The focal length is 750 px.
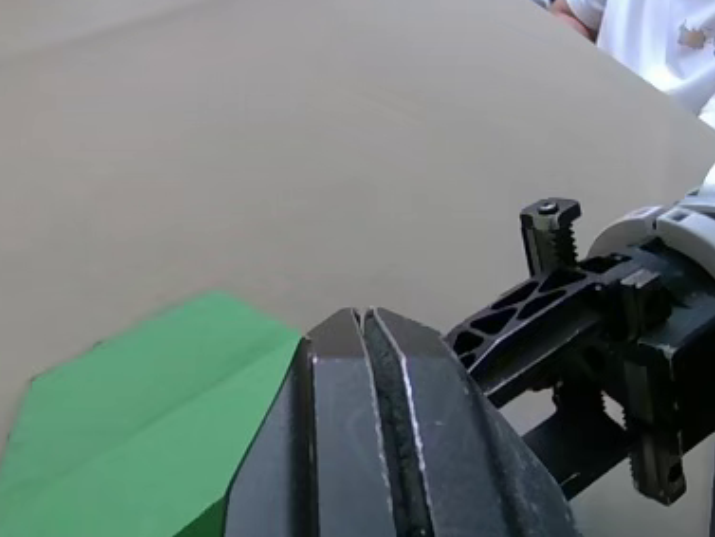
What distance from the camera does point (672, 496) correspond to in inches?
7.89

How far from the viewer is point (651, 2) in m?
0.989

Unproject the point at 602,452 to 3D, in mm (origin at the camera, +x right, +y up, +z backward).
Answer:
(65, -49, -203)

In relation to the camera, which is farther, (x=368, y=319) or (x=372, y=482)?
(x=368, y=319)

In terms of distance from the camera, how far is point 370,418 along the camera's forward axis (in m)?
0.069

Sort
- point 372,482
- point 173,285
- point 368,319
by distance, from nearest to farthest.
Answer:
point 372,482, point 368,319, point 173,285

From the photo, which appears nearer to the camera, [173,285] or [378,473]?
[378,473]

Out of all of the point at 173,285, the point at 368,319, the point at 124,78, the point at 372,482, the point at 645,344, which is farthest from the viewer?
the point at 124,78

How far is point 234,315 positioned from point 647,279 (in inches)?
4.92

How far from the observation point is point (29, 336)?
20.8 centimetres

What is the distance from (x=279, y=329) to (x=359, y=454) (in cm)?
17.1

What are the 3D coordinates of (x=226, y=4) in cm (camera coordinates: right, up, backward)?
(-7.4, 14.8, -41.9)

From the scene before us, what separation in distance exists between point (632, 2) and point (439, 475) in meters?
1.077

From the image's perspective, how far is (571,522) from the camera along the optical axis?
0.064m

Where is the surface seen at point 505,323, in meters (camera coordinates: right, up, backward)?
(0.039, -0.015, -0.199)

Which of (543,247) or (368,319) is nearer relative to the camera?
(368,319)

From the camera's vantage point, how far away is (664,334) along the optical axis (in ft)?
0.614

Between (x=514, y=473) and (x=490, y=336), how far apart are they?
5.09 inches

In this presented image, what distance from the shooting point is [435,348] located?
0.077m

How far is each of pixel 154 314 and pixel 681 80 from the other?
879mm

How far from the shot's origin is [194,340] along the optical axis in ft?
0.742

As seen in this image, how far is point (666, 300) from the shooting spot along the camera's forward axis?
0.194m
